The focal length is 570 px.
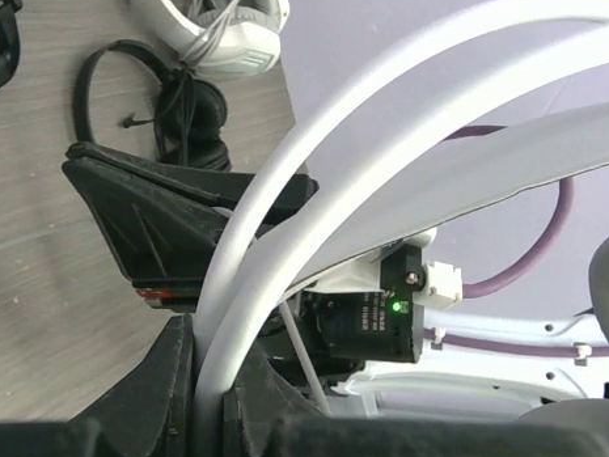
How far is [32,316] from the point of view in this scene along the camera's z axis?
457mm

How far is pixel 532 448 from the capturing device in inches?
1.38

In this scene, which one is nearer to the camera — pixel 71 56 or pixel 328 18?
pixel 71 56

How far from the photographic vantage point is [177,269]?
289mm

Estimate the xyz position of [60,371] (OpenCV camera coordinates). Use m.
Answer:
(-0.218, 0.128, 0.476)

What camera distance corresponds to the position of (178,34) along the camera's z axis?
23.26 inches

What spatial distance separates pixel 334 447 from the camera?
3.3cm

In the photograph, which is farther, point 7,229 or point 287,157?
point 7,229

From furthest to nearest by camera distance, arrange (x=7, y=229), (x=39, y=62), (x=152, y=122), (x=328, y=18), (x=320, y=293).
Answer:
(x=328, y=18) → (x=152, y=122) → (x=39, y=62) → (x=7, y=229) → (x=320, y=293)

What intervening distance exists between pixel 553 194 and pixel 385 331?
512mm

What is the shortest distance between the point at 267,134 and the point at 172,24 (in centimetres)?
24.1

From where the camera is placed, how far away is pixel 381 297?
13.16 inches

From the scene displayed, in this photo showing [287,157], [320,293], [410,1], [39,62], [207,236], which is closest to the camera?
[287,157]

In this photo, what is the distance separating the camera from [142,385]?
9.0 centimetres

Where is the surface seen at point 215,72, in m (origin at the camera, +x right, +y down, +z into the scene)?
(-0.103, -0.178, 0.649)

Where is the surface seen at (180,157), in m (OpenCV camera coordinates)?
(-0.130, -0.074, 0.582)

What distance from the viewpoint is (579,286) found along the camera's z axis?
78.4cm

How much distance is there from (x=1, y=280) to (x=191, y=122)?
0.255m

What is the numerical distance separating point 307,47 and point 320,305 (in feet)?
1.921

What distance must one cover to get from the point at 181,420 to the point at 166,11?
56.7 centimetres

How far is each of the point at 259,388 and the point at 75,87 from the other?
0.509m

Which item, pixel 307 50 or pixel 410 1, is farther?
pixel 307 50

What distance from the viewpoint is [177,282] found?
291 mm
